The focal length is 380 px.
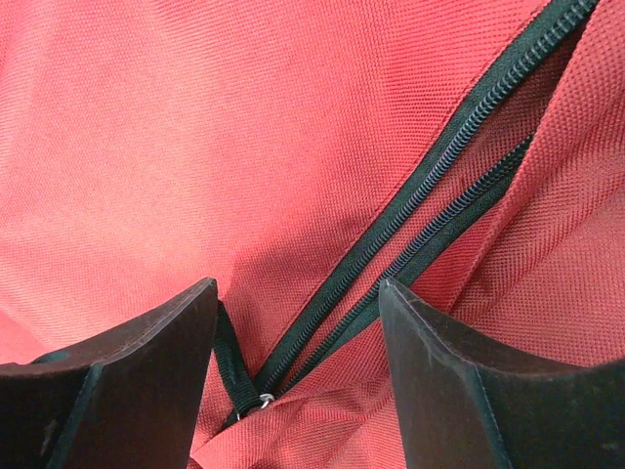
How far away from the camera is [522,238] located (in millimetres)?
122

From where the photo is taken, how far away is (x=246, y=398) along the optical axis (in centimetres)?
15.3

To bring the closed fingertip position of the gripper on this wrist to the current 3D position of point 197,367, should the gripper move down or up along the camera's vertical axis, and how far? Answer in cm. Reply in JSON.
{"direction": "down", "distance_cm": 2.2}

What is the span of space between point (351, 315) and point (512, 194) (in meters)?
0.068

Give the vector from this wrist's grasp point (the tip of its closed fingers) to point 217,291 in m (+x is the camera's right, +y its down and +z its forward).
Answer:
(-0.030, 0.001, -0.007)

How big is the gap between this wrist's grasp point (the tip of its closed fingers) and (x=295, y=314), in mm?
12

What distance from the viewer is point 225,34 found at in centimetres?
12.6

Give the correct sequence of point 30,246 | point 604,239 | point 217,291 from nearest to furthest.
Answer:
point 604,239
point 217,291
point 30,246

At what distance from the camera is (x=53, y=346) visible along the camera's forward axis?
17.1cm

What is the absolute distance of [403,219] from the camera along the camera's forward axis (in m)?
0.130

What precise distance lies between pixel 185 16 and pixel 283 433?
15.8cm

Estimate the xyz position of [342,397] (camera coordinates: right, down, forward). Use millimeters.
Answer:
(11, 61, 148)

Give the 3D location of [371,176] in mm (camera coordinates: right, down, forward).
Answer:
(19, -22, 132)

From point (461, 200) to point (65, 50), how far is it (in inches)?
5.88

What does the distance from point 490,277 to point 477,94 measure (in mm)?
60

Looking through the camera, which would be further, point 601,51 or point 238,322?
point 238,322

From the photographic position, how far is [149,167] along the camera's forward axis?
5.85 inches

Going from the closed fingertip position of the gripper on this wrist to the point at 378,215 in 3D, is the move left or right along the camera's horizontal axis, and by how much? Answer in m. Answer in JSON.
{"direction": "right", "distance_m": 0.029}

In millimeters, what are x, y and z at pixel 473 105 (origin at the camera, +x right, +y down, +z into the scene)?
(47, -40, 113)

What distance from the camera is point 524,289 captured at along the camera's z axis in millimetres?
129

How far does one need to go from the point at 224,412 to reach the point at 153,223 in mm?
85

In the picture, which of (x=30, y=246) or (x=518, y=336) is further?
(x=30, y=246)

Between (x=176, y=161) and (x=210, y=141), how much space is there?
0.017 meters

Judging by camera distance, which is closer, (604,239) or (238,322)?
(604,239)

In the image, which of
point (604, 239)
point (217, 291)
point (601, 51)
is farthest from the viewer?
point (217, 291)

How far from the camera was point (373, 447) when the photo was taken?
0.500ft

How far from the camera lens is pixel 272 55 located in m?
0.126
